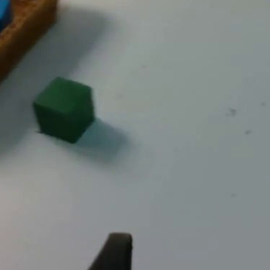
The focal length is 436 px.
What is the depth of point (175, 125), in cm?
53.8
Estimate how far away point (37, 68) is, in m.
0.611
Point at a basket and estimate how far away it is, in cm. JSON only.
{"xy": [28, 27], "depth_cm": 59.7}
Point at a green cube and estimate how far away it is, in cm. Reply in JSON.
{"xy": [65, 110], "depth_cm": 48.3}
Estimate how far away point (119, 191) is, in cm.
47.3
